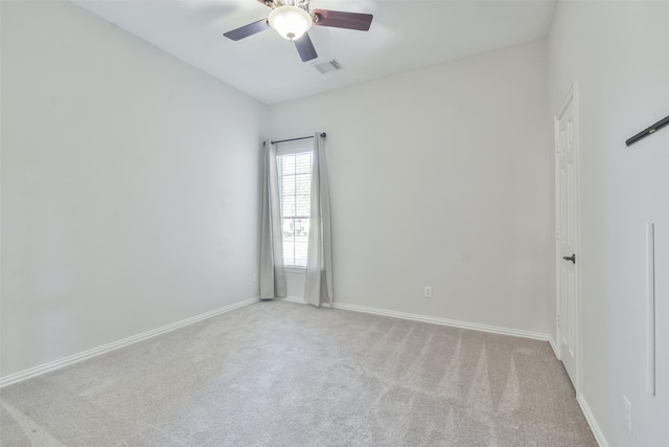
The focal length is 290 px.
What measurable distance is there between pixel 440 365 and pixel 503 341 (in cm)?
89

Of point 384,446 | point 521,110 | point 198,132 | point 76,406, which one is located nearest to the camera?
point 384,446

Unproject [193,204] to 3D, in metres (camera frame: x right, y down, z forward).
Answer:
(-1.68, -0.23, 3.50)

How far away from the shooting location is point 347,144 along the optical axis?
3.92 metres

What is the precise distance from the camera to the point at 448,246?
130 inches

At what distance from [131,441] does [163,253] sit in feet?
6.40

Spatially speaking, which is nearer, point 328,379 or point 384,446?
point 384,446

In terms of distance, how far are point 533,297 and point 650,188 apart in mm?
2183

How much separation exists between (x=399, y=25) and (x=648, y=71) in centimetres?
212

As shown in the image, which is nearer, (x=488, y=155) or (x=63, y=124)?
(x=63, y=124)

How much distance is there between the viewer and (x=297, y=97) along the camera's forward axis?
169 inches

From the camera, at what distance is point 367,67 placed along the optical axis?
11.3 feet

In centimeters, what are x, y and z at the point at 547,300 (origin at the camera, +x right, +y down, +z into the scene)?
(208, 76, 287)

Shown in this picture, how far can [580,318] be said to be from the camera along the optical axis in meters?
1.90

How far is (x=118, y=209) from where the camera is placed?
279 centimetres

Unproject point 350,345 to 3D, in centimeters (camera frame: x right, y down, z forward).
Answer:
(15, 116, 278)

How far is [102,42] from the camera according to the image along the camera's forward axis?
8.75ft

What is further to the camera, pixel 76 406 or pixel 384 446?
pixel 76 406

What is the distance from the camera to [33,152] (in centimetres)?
226

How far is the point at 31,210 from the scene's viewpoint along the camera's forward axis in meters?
2.25

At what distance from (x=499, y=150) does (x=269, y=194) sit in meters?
2.99

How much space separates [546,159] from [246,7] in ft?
10.1

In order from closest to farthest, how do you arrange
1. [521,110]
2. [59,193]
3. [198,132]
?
[59,193]
[521,110]
[198,132]
